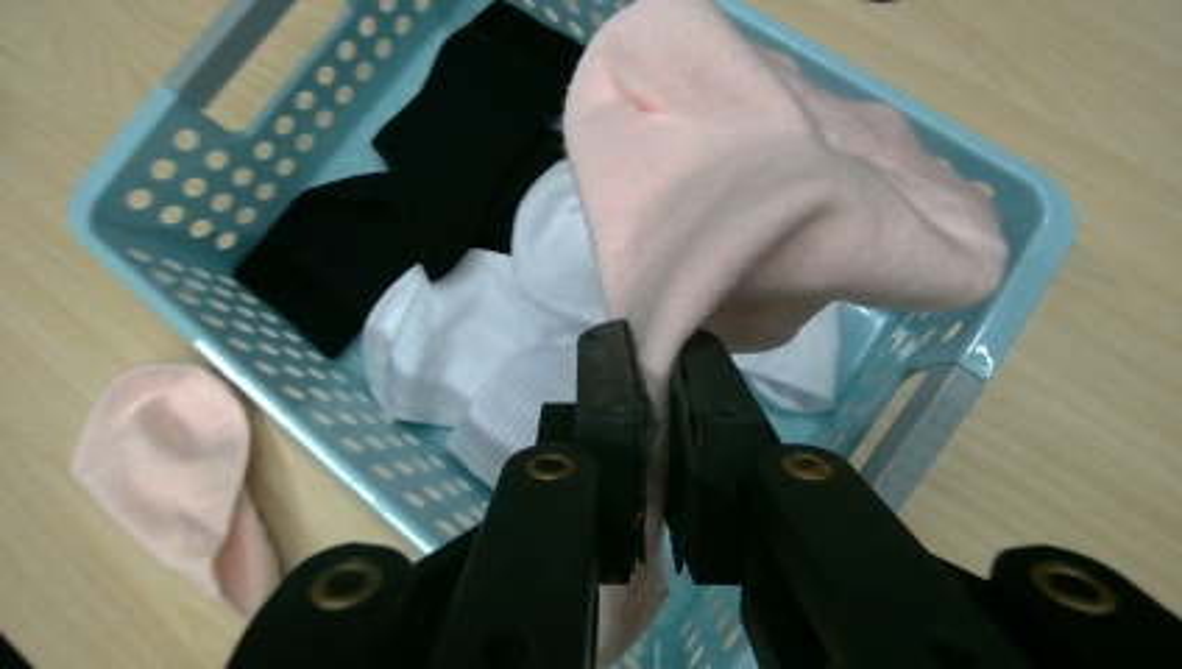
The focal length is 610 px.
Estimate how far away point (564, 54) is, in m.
0.290
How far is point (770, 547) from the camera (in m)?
0.069
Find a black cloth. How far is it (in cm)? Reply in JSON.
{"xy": [469, 146], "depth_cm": 27.9}
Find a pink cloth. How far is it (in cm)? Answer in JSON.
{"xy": [163, 452], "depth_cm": 27.1}
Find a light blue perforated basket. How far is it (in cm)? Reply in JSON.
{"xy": [190, 185], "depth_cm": 25.6}
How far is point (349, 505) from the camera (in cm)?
28.0
